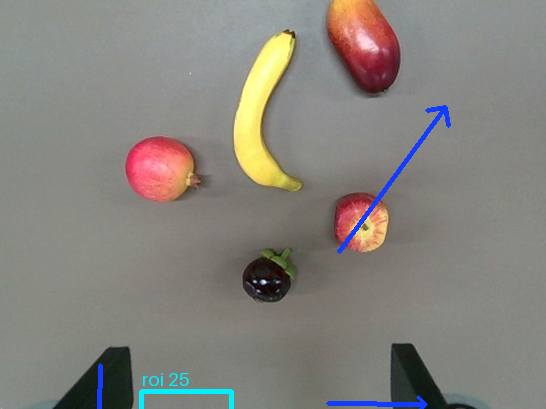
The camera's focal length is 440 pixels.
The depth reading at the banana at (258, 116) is 0.510 meters.
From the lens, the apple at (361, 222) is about 0.508 meters away.
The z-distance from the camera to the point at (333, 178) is 0.557 meters.
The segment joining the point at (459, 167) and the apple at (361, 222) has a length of 0.152 meters.
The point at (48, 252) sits 0.610 meters from the camera.
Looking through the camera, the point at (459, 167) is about 0.543 meters away.
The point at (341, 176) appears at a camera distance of 0.556 meters.
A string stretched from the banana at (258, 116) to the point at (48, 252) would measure 0.347 meters.
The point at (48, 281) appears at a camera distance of 0.622 meters.
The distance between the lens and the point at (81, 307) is 0.631 meters.
